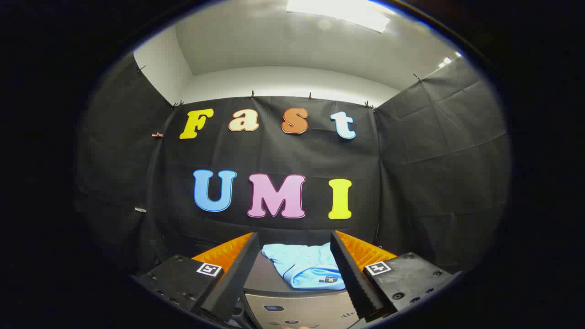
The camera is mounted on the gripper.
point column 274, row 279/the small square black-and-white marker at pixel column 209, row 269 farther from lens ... point column 274, row 279
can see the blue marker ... no
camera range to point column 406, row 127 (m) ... 0.804
